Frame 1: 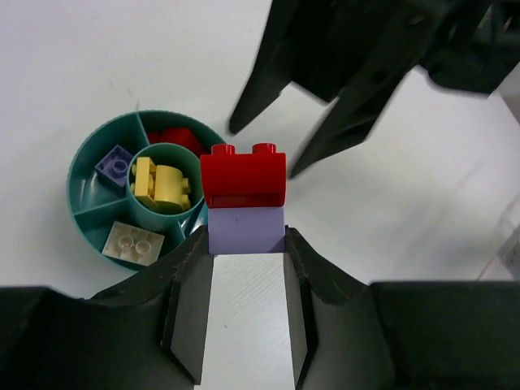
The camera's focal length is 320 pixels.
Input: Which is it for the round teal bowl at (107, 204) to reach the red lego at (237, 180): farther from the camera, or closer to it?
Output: closer
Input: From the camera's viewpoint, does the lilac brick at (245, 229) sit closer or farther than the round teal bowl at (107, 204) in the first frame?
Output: closer
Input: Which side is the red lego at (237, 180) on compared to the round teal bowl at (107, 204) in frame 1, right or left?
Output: right
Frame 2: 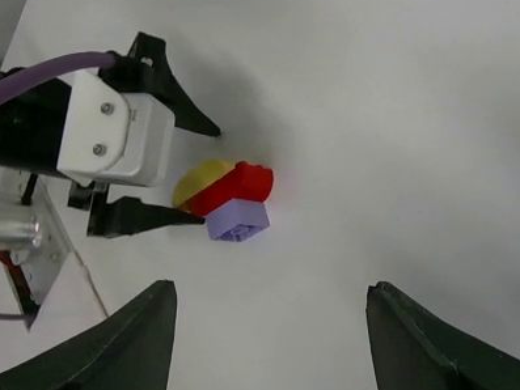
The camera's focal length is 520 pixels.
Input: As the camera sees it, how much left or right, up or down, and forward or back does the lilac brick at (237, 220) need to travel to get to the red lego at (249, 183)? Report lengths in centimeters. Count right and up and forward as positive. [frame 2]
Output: (0.8, 2.5, 0.0)
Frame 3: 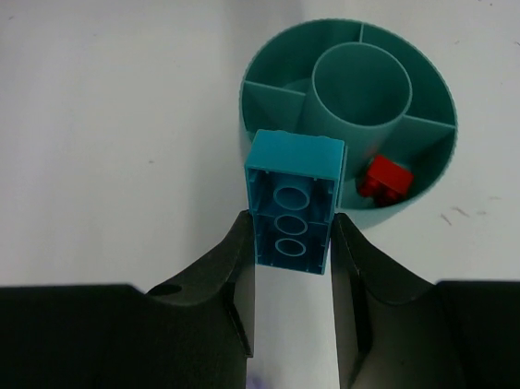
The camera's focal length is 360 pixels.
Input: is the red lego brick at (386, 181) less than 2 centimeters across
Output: no
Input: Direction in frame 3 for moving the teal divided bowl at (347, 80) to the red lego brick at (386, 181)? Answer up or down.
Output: down
